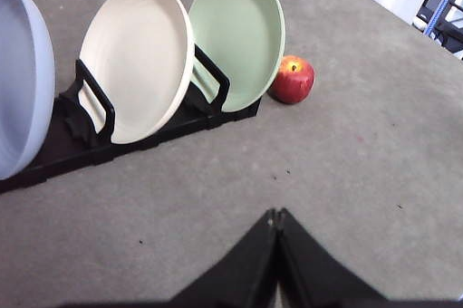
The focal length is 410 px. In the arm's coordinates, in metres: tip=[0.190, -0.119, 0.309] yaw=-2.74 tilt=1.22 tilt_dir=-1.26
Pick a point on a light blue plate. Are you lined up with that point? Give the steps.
Light blue plate: at (17, 66)
Spot straight below the gripper: below the image
Error right in the image ≈ -0.238 m
Error up in the image ≈ 0.299 m
Image right, in the arm's axes = (cos(yaw), sin(yaw)) = (cos(-2.74), sin(-2.74)) = (-0.920, -0.391)
Image up, in the arm's axes = (-sin(yaw), cos(yaw)) = (0.391, -0.920)
Move = error right × image right + error up × image up = -0.238 × (-0.920, -0.391) + 0.299 × (0.391, -0.920) = (0.336, -0.182) m
New position = tip + move = (0.190, -0.119) + (0.336, -0.182) = (0.526, -0.301) m
Length of the move = √(0.336² + (-0.182)²) = 0.382 m
Lined up (within 0.02 m)? 0.382 ≥ 0.02, so no
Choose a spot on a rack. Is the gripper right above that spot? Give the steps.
Rack: at (73, 147)
Spot straight below the gripper: below the image
Error right in the image ≈ -0.185 m
Error up in the image ≈ 0.287 m
Image right, in the arm's axes = (cos(yaw), sin(yaw)) = (cos(-2.74), sin(-2.74)) = (-0.920, -0.391)
Image up, in the arm's axes = (-sin(yaw), cos(yaw)) = (0.391, -0.920)
Move = error right × image right + error up × image up = -0.185 × (-0.920, -0.391) + 0.287 × (0.391, -0.920) = (0.282, -0.192) m
New position = tip + move = (0.190, -0.119) + (0.282, -0.192) = (0.472, -0.311) m
Length of the move = √(0.282² + (-0.192)²) = 0.341 m
Lined up (within 0.02 m)? 0.341 ≥ 0.02, so no
